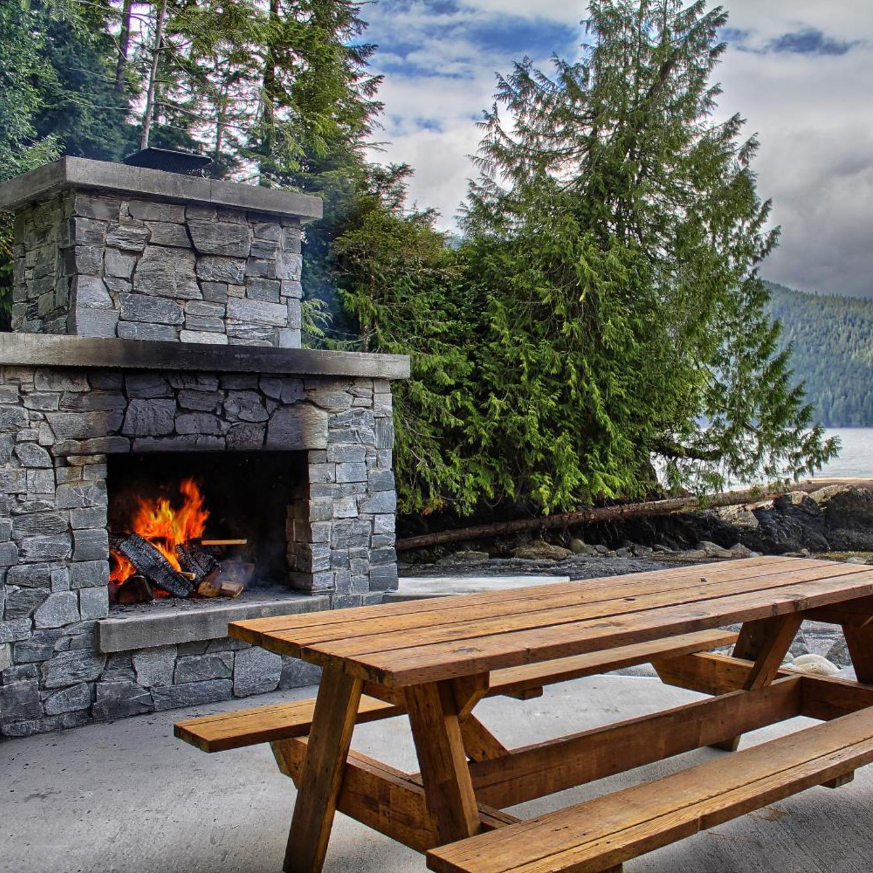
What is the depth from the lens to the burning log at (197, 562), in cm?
507.4
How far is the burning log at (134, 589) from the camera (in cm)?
484.4
